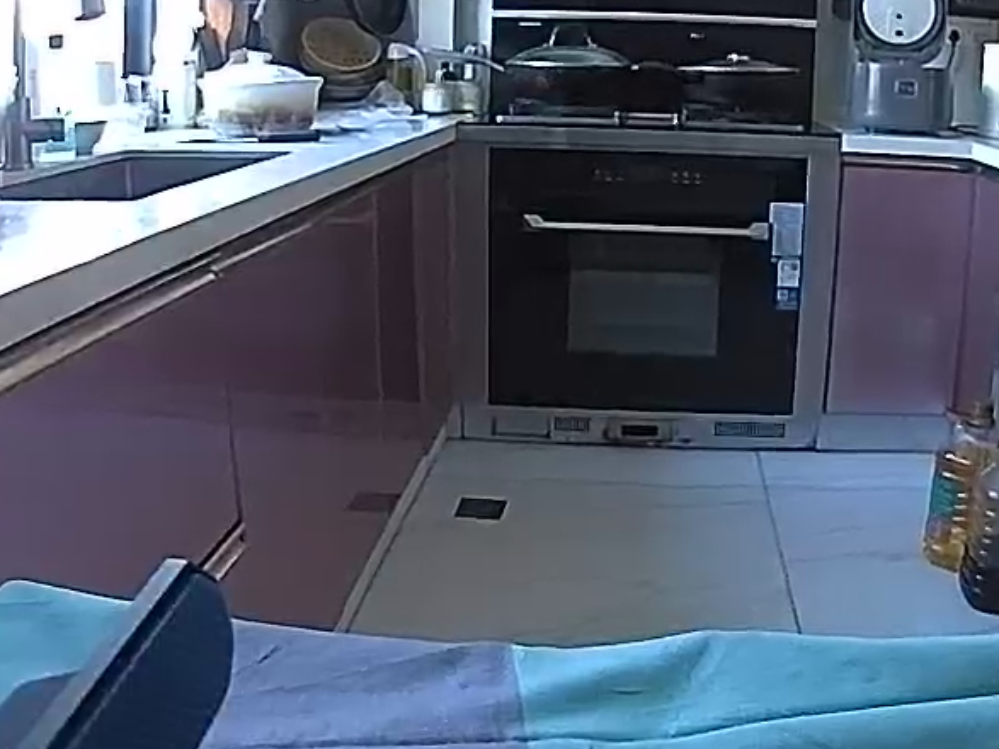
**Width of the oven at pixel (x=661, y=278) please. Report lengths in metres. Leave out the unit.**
0.80

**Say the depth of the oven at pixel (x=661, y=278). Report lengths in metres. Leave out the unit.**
2.43

